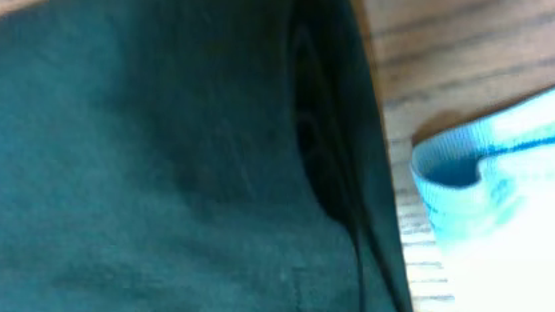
what depth is point (354, 292) at
Tell me briefly. -> Point (354, 292) lies at roughly 14.6 centimetres from the camera.
Quick check: how far is point (539, 283) from point (527, 234)? Tell me briefly. -> Between point (539, 283) and point (527, 234), the distance is 2.2 centimetres.
Give me the depth of point (539, 283). Tell me briefly. -> The z-distance from the camera to point (539, 283) is 13.6 centimetres.
